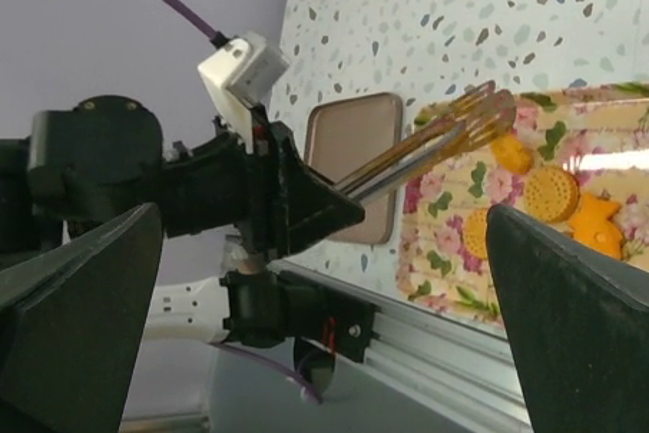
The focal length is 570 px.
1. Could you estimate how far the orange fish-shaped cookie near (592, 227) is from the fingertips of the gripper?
Approx. 362 mm
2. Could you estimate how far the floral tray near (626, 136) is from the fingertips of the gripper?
Approx. 387 mm
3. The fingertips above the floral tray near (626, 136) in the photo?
No
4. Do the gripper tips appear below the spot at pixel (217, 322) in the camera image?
No
